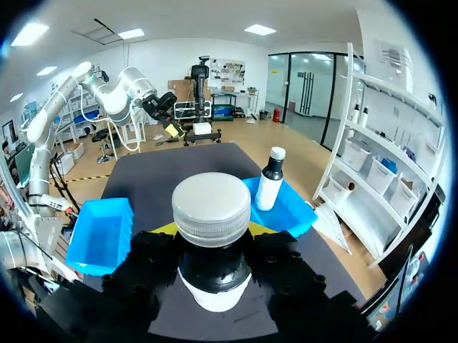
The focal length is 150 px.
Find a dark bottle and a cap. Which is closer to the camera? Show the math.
Dark bottle: pixel (269, 179), depth ≈ 39.1 cm
Cap: pixel (212, 206), depth ≈ 7.5 cm
Comparison: 7.5 < 39.1
Answer: cap
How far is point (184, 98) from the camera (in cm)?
377.4
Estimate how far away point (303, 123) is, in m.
3.535
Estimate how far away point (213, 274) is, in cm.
8.1
